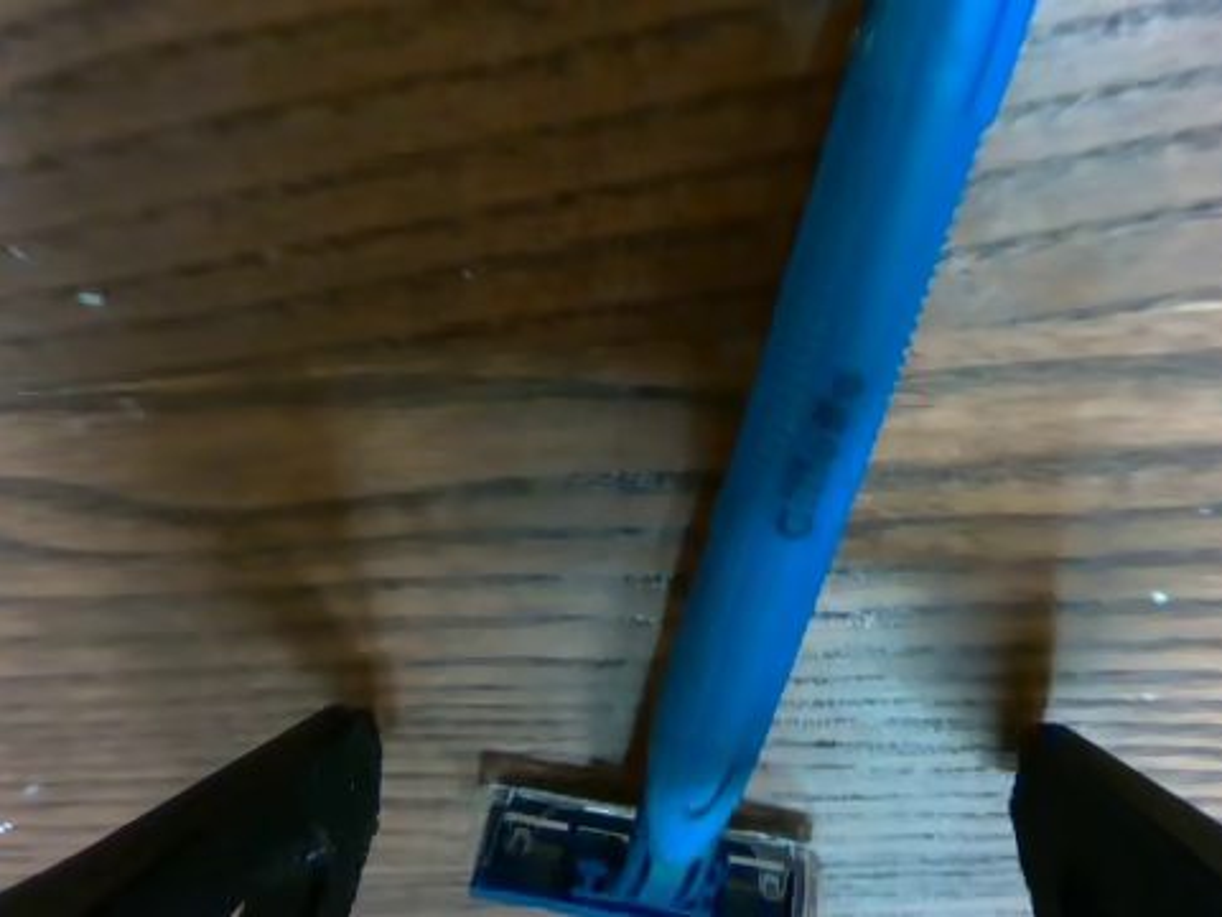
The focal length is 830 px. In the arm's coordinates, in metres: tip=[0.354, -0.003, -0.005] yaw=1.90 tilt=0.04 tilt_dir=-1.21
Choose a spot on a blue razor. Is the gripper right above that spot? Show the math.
Blue razor: pixel (805, 485)
Spot straight below the gripper: (684, 753)
Gap right in the image ≈ 0.011 m
Gap up in the image ≈ 0.038 m
Image right, in the arm's axes = (cos(yaw), sin(yaw)) = (cos(1.90), sin(1.90)) = (-0.323, 0.946)
Image up, in the arm's axes = (-sin(yaw), cos(yaw)) = (-0.946, -0.323)
Move = gap right · image right + gap up · image up = 0.011 · (-0.323, 0.946) + 0.038 · (-0.946, -0.323) = (-0.040, -0.002) m
Target = tip + move = (0.354, -0.003) + (-0.040, -0.002) = (0.314, -0.005) m
Length of the move = √((-0.040)² + (-0.002)²) = 0.040 m
Lined up (within 0.02 m)? 0.040 ≥ 0.02, so no
